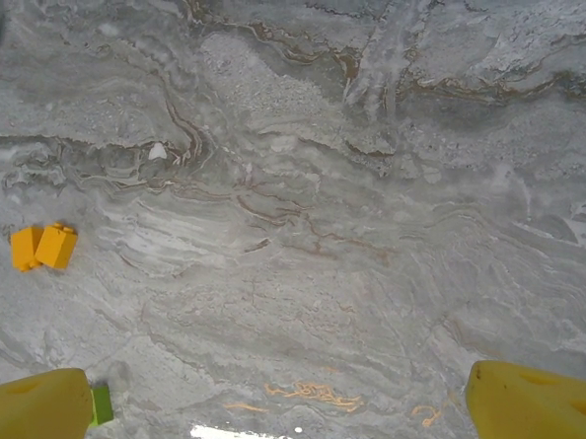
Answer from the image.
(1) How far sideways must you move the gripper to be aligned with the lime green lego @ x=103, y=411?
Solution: Left by 155 millimeters
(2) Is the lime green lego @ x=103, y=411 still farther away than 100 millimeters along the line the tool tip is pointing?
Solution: Yes
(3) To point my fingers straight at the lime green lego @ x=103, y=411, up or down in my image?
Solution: Down
